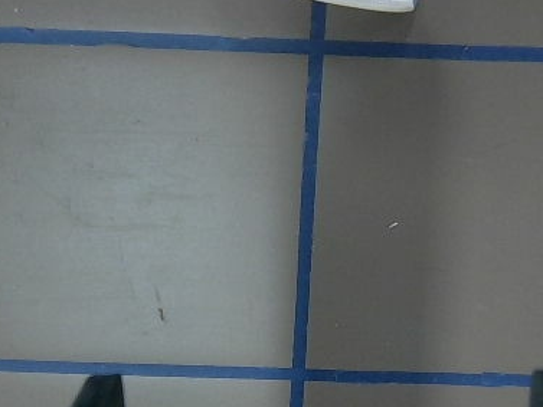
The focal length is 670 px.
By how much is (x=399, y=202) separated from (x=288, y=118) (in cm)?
9.7

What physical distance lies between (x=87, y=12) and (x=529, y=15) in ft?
0.951

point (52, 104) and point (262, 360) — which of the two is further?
point (262, 360)

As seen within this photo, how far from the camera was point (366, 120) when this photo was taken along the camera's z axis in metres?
0.457

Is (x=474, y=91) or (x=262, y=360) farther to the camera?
(x=262, y=360)

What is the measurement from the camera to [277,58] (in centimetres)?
44.9

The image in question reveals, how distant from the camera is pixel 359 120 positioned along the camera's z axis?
0.457 m

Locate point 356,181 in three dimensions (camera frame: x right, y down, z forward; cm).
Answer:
(5.9, -1.5, 46.7)

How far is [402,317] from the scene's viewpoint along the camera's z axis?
488 mm

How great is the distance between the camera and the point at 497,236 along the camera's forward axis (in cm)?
47.5

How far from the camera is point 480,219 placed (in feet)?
1.548

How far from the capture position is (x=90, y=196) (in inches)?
18.51

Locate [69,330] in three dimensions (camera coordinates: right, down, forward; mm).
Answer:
(-147, 93, 492)

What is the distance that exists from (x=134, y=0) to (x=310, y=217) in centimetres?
18.7

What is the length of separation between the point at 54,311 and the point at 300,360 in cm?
18.3

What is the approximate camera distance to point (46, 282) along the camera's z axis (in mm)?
484

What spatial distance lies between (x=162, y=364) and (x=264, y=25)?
0.836 feet

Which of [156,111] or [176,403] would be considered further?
[176,403]

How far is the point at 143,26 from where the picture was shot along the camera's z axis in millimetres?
445

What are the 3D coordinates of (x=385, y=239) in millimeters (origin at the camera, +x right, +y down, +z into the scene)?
(81, 26, 476)

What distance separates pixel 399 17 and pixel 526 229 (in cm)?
17.3
